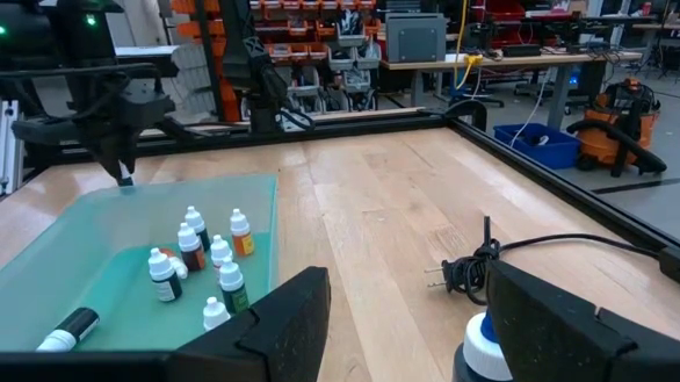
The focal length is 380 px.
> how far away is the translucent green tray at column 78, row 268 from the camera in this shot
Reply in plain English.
The translucent green tray is at a depth of 13.6 in.
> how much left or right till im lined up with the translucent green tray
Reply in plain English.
The horizontal offset in the image from the tool tip to the translucent green tray is 11.3 in left.
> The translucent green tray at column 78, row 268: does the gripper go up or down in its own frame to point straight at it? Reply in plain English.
For pointing at the translucent green tray at column 78, row 268, the required vertical shift in the gripper's frame is down.
